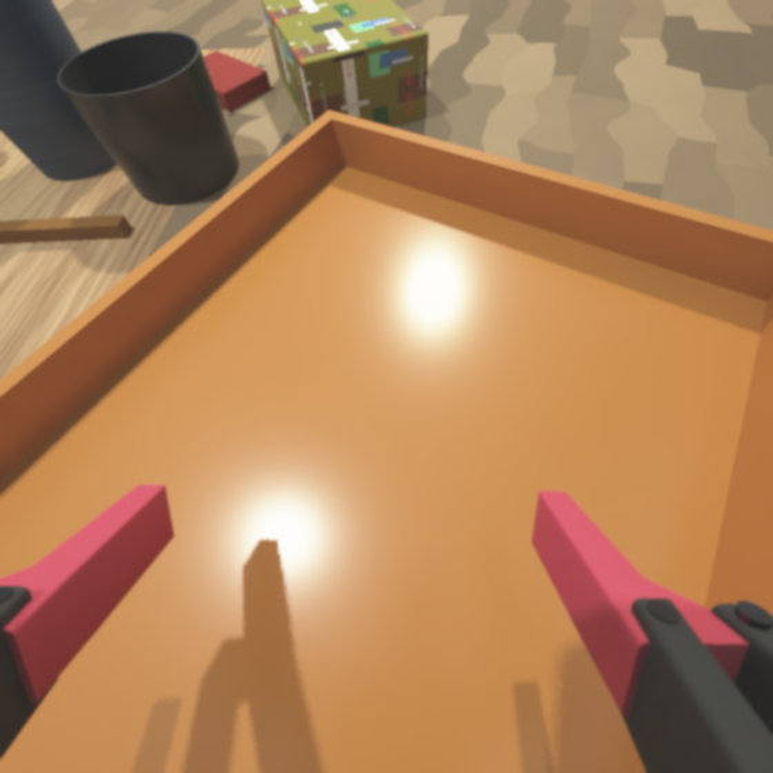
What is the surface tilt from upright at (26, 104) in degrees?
2
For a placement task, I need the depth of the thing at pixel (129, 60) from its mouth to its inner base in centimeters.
7
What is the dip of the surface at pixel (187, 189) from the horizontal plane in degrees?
86
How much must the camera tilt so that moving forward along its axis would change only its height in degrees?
29
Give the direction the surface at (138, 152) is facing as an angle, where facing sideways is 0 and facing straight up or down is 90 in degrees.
3
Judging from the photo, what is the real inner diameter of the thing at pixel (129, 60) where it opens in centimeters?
8
